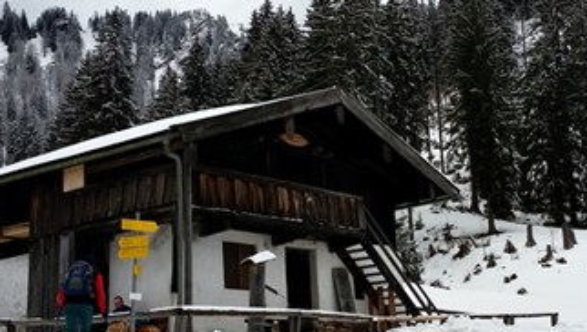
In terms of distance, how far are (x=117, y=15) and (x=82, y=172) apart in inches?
1252

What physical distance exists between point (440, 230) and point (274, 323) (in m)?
25.0

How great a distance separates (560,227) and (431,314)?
21.7 metres

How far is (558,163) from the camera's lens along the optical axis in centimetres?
4044

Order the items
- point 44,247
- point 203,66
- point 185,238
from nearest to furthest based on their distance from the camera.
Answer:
point 185,238 < point 44,247 < point 203,66

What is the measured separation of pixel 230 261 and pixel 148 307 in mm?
2243

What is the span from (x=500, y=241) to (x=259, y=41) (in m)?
20.0

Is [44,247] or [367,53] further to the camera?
[367,53]

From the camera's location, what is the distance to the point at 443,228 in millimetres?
40412

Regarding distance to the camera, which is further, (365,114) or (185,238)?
(365,114)

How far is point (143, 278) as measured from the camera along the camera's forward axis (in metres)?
18.4

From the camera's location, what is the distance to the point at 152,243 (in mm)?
18278

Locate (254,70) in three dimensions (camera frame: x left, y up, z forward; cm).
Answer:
(219, 547, 4314)

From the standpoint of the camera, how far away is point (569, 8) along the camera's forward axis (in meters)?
43.7

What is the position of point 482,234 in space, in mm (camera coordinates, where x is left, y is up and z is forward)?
(-10027, -3640, 38664)

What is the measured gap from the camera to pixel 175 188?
16.9 meters

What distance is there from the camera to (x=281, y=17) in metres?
51.9

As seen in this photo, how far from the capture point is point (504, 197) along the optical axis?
39376mm

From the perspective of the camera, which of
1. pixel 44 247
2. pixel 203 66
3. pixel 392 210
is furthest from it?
pixel 203 66

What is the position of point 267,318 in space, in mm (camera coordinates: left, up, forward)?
(544, -3210, 15785)

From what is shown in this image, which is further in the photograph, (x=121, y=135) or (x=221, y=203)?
(x=121, y=135)

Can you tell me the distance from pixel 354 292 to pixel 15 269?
375 inches

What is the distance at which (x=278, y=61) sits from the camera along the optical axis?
148ft
